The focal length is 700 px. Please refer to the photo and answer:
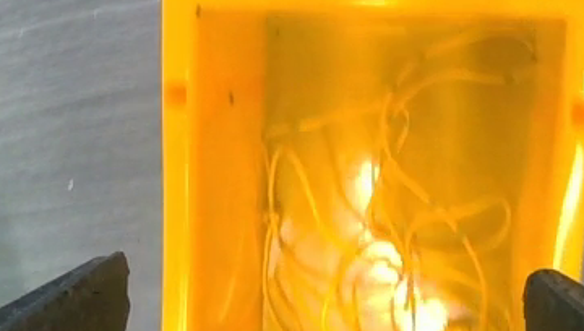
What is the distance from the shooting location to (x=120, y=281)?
151mm

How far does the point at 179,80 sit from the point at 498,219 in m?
0.132

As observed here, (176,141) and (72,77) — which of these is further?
(72,77)

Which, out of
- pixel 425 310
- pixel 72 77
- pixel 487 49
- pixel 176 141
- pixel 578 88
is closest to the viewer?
pixel 578 88

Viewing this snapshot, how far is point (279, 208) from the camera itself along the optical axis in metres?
0.279

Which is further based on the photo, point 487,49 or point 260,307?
point 260,307

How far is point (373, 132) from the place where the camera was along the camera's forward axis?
10.47 inches

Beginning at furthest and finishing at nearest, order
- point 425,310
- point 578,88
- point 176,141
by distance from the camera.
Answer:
point 425,310
point 176,141
point 578,88

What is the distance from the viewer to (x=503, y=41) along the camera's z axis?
25.0 centimetres

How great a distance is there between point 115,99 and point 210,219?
0.093 m

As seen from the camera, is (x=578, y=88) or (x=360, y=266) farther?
(x=360, y=266)

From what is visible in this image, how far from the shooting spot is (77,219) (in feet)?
0.987

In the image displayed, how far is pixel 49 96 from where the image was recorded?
0.296 meters

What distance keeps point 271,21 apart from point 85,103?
0.086 meters

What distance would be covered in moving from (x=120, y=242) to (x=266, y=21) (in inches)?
4.38

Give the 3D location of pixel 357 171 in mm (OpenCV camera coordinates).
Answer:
(26, 2, 269)

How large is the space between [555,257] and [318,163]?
0.354 ft

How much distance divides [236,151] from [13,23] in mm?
121

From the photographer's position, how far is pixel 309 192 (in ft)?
0.903

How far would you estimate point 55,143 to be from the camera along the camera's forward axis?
11.73 inches

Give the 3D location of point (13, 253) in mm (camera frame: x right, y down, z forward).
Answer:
(-120, 39, 310)

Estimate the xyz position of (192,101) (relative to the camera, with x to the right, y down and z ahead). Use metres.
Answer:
(-0.028, -0.018, 0.201)

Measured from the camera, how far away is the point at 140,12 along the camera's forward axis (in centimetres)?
28.3
